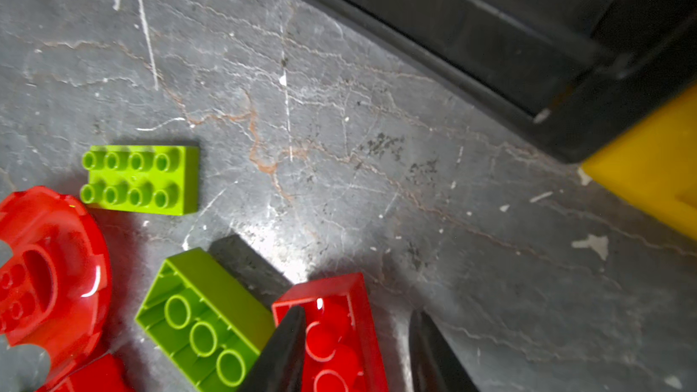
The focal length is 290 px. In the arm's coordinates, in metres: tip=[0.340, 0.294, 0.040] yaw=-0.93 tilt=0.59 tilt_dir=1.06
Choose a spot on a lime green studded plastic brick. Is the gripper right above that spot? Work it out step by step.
Lime green studded plastic brick: pixel (210, 325)
Spot straight below the gripper: (363, 305)
Error right in the picture ≈ -0.063 m
Error up in the picture ≈ -0.011 m
Picture right, in the arm's axes = (cos(yaw), sin(yaw)) = (cos(-0.93), sin(-0.93)) = (0.598, -0.802)
Picture up, in the arm's axes = (-sin(yaw), cos(yaw)) = (0.802, 0.598)
Move = error right · picture right + error up · picture up = -0.063 · (0.598, -0.802) + (-0.011) · (0.802, 0.598) = (-0.046, 0.044) m
Goal = tip + move = (0.340, 0.294) + (-0.046, 0.044) = (0.294, 0.338) m
Length of the move = √((-0.046)² + 0.044²) = 0.064 m
Lined up (within 0.02 m)? 0.064 ≥ 0.02, so no
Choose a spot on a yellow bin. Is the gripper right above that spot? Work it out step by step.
Yellow bin: pixel (694, 164)
Spot straight below the gripper: (363, 305)
Error right in the picture ≈ 0.080 m
Error up in the picture ≈ 0.046 m
Picture right, in the arm's axes = (cos(yaw), sin(yaw)) = (cos(-0.93), sin(-0.93)) = (0.598, -0.802)
Picture up, in the arm's axes = (-sin(yaw), cos(yaw)) = (0.802, 0.598)
Move = error right · picture right + error up · picture up = 0.080 · (0.598, -0.802) + 0.046 · (0.802, 0.598) = (0.085, -0.037) m
Goal = tip + move = (0.340, 0.294) + (0.085, -0.037) = (0.425, 0.257) m
Length of the move = √(0.085² + (-0.037)²) = 0.093 m
Lined up (within 0.02 m)? 0.093 ≥ 0.02, so no
